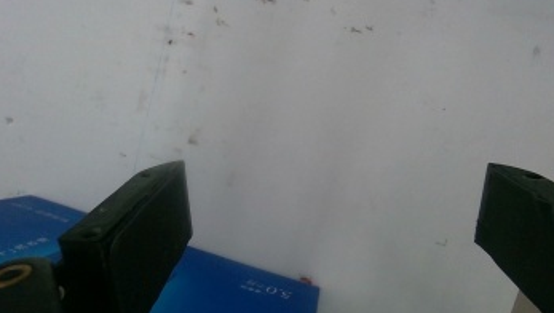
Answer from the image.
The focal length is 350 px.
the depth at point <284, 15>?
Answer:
about 24.9 cm
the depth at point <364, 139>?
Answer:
about 24.5 cm
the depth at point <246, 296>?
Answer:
about 22.0 cm
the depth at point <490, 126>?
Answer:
about 23.0 cm
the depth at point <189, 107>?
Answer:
about 26.6 cm
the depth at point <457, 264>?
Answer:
about 23.9 cm
